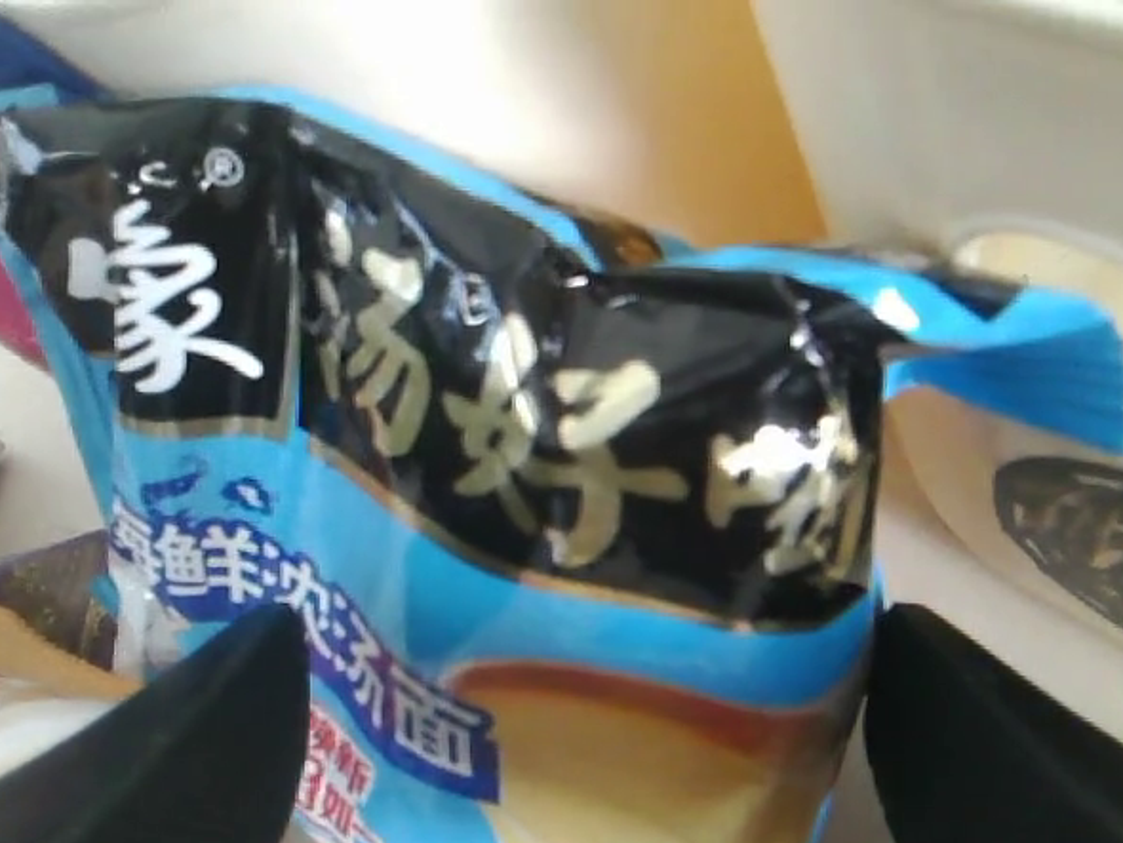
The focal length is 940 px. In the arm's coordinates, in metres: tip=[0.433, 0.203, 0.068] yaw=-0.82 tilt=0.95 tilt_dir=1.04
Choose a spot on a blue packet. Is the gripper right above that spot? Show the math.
Blue packet: at (524, 495)
Spot straight below the gripper: (592, 666)
Error right in the image ≈ 0.005 m (measured parallel to the ground, though from here the point appears left of the landing spot)
Error up in the image ≈ 0.008 m
Image right, in the arm's axes = (cos(yaw), sin(yaw)) = (cos(-0.82), sin(-0.82)) = (0.682, -0.731)
Image up, in the arm's axes = (-sin(yaw), cos(yaw)) = (0.731, 0.682)
Move = error right * image right + error up * image up = 0.005 * (0.682, -0.731) + 0.008 * (0.731, 0.682) = (0.009, 0.002) m
Target = tip + move = (0.433, 0.203) + (0.009, 0.002) = (0.442, 0.205) m
Distance to move = sqrt(0.009^2 + 0.002^2) = 0.009 m
Lined up (within 0.02 m)? 0.009 < 0.02, so yes
